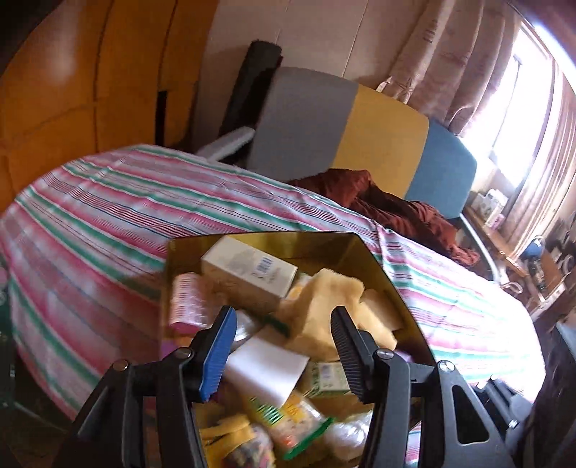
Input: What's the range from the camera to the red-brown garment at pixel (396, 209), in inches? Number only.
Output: 23.3
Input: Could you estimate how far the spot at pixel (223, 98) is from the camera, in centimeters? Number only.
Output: 104.4
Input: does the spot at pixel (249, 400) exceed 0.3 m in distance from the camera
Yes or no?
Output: No
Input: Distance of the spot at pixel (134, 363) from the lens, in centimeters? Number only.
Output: 17.1
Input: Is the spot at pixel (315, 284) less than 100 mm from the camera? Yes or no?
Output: No
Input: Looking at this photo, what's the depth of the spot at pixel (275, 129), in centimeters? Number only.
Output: 88.2
